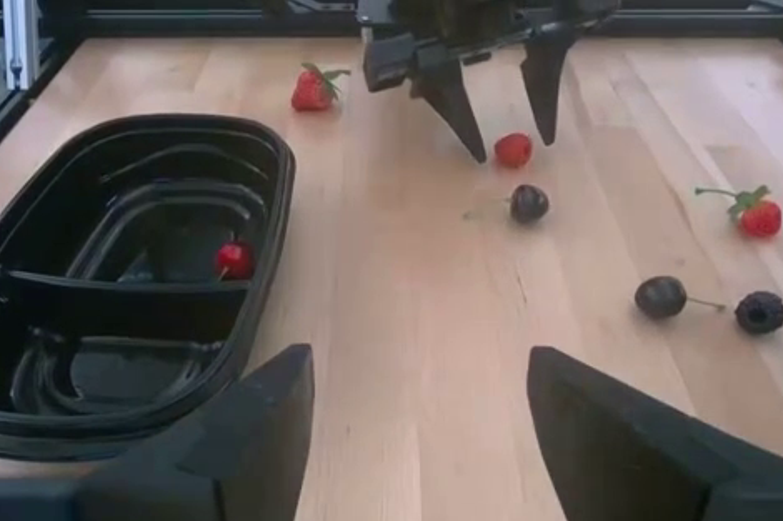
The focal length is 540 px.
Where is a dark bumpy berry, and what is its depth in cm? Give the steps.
Position in the image: (758, 312)
Edge pixels: (751, 293), (770, 332)
Apparent size = √((770 - 751)² + (332 - 293)²) = 43 px
Physical size ≈ 2.3 cm
Distance from the camera = focal length · physical size / apparent size = 540 · 2.3 / 43 = 28.9 cm
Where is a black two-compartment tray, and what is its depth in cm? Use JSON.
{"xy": [85, 338], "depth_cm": 29.6}
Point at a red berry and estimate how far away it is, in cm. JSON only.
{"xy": [513, 145], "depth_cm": 40.3}
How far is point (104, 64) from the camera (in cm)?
53.4
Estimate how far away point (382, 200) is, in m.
0.387
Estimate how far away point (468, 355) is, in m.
0.299
